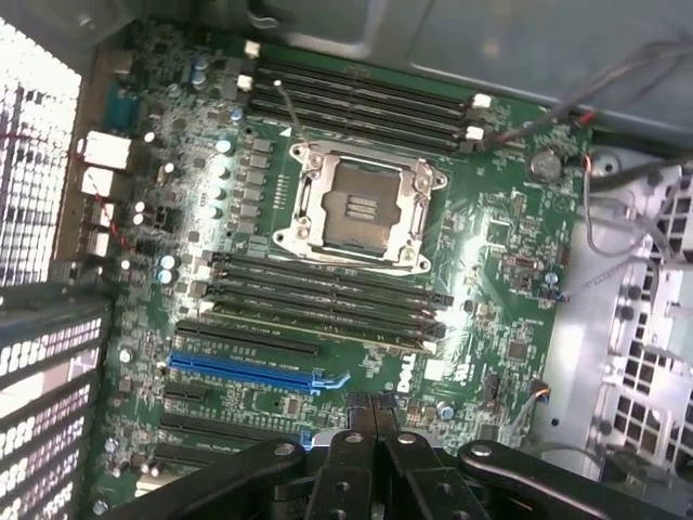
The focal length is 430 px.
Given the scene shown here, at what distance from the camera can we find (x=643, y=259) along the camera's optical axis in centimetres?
29.5

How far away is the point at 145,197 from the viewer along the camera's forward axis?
0.267 meters

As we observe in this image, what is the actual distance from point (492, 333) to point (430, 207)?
9.4cm

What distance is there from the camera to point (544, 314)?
0.286 m

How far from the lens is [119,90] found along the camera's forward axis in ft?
0.844

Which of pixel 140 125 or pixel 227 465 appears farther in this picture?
pixel 140 125

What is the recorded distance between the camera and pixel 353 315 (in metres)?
0.275

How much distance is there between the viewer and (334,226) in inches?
10.72

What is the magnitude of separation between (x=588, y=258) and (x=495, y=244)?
73 mm

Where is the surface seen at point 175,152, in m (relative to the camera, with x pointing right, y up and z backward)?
(-0.107, 0.071, -0.268)

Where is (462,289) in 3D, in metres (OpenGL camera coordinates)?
(0.078, -0.016, -0.282)

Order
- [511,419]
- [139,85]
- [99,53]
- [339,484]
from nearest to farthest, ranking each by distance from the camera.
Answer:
[339,484]
[99,53]
[139,85]
[511,419]

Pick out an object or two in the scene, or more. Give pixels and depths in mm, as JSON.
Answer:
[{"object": "ram", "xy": [326, 328], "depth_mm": 277}]

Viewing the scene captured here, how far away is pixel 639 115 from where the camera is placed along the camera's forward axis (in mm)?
274

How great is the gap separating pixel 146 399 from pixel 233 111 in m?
0.191

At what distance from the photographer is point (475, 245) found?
0.282m

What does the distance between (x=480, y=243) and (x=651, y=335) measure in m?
0.107
